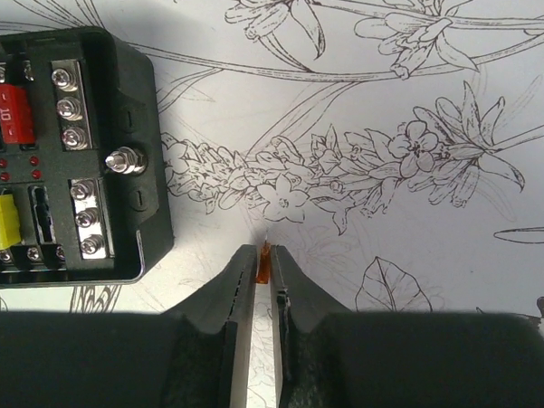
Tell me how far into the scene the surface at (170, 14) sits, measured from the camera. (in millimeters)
140
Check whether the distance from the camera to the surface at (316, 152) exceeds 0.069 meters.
yes
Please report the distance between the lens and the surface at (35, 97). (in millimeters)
123
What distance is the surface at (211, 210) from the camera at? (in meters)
0.152
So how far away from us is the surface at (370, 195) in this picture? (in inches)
5.8
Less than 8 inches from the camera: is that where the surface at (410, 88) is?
yes
